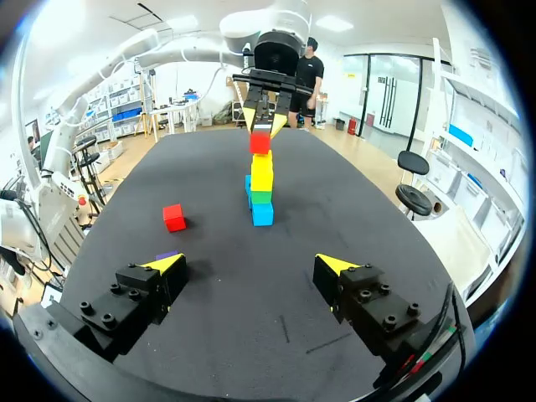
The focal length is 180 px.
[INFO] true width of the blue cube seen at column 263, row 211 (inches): 1.3
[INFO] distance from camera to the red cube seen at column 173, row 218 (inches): 9.7
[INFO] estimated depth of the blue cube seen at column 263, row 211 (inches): 10.6
